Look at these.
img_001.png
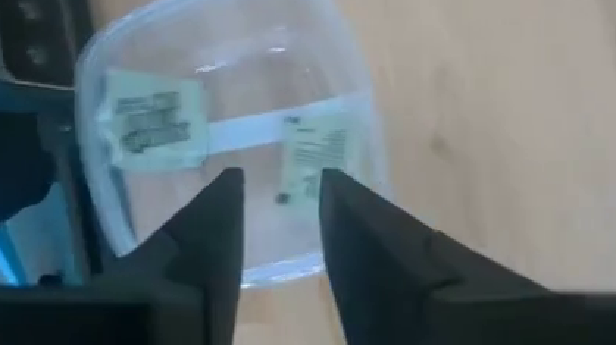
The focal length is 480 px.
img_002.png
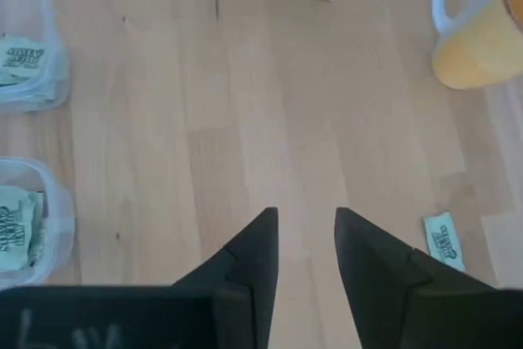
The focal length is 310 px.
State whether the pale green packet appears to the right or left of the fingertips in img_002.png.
left
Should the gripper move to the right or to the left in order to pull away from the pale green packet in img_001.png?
right
